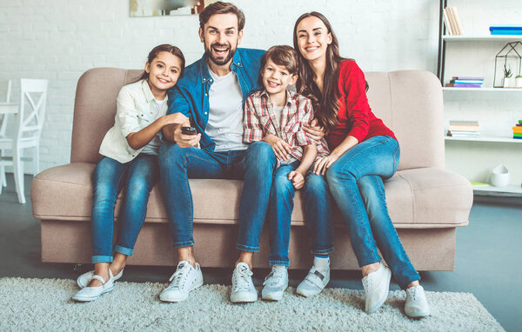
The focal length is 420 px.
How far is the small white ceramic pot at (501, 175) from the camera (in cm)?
319.9
